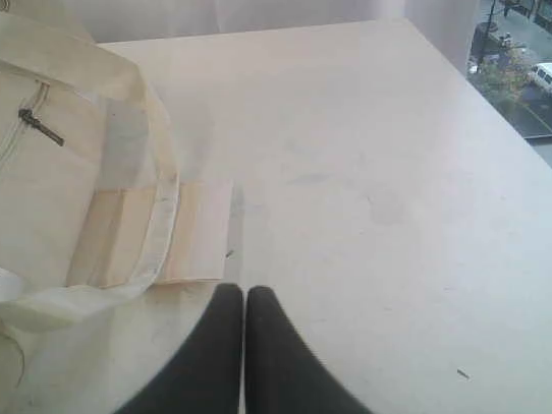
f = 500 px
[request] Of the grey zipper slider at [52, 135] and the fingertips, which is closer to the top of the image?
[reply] The grey zipper slider at [52, 135].
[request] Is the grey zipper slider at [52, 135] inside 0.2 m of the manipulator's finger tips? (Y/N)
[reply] N.
